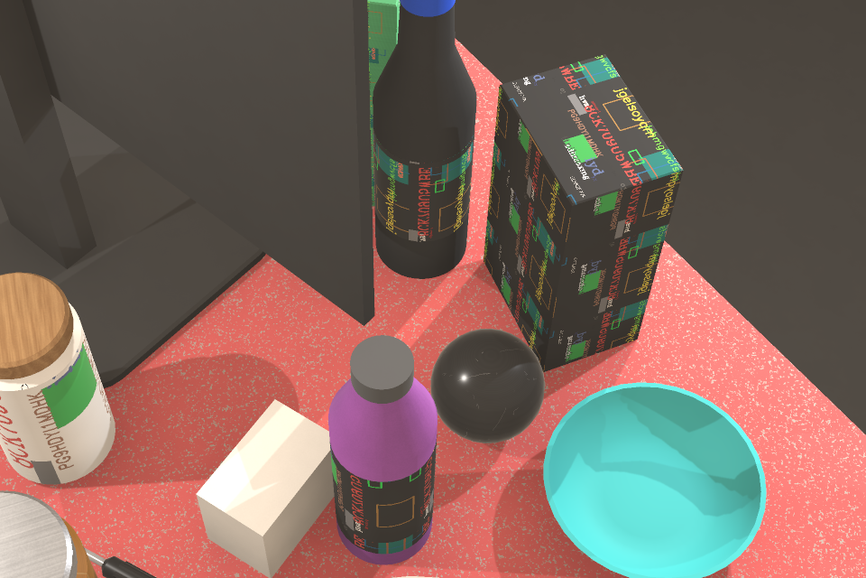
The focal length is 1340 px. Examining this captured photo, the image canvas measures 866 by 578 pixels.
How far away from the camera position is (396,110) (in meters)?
0.747

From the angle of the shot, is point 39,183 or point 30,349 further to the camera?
point 39,183

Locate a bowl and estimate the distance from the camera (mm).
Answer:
(654, 481), 779 mm

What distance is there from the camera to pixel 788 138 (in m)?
2.152

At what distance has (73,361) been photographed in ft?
2.283

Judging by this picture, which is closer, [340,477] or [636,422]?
[340,477]

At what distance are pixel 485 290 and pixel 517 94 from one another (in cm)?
16.6

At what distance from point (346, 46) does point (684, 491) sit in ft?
1.253

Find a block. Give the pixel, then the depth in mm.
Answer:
[269, 489], 713 mm

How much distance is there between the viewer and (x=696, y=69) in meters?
2.236

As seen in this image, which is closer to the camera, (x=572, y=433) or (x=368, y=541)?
(x=368, y=541)

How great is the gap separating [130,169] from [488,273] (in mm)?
251

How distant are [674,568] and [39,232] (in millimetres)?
437

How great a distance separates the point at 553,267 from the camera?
74.6cm

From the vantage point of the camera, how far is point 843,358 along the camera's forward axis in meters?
1.913

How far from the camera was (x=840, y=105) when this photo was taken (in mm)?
2197

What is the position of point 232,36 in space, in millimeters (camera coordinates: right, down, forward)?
(-85, -107, 567)

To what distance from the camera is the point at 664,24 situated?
2.296 metres

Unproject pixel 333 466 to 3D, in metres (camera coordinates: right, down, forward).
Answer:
(-0.052, 0.092, 0.691)
